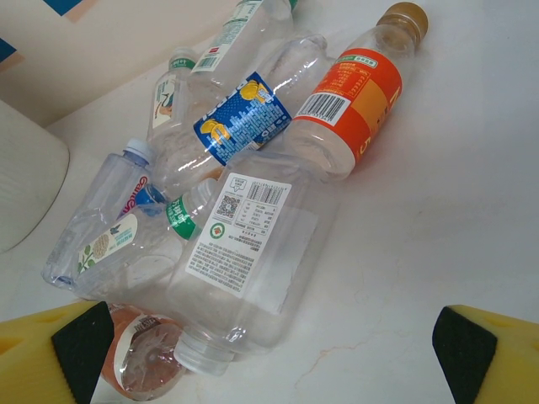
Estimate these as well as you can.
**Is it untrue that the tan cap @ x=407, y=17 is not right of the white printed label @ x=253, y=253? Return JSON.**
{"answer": "yes"}

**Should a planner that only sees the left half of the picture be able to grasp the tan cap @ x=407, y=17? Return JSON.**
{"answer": "no"}

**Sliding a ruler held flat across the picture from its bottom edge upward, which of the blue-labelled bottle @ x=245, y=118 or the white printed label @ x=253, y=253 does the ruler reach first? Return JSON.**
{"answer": "the white printed label"}

